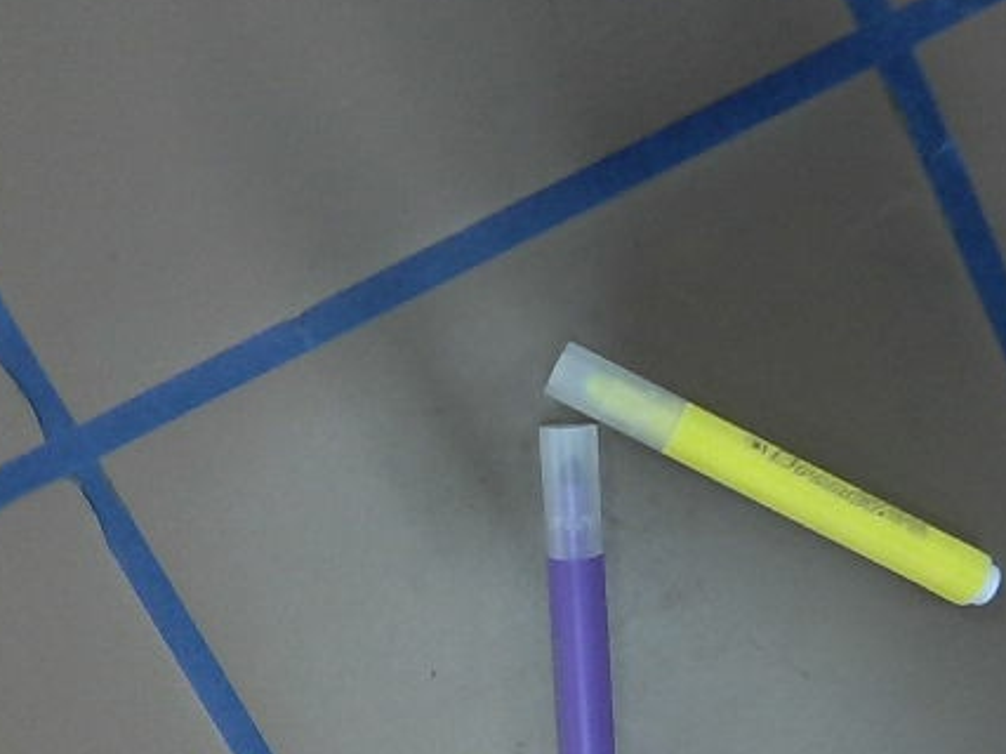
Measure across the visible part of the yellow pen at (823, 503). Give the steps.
Actual size ≈ 13.0 cm
Edges: (557, 367), (994, 590)
Size in the image = √((994 - 557)² + (590 - 367)²) = 491 px
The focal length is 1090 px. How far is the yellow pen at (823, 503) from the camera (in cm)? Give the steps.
Depth = focal length × actual size / size in the image = 1090 × 13.0 / 491 = 28.9 cm
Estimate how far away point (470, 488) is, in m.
0.296
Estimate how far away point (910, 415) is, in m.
0.295
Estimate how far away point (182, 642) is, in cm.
30.1
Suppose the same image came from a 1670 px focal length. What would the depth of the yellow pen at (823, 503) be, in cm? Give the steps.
Depth = focal length × actual size / size in the image = 1670 × 13.0 / 491 = 44.2 cm
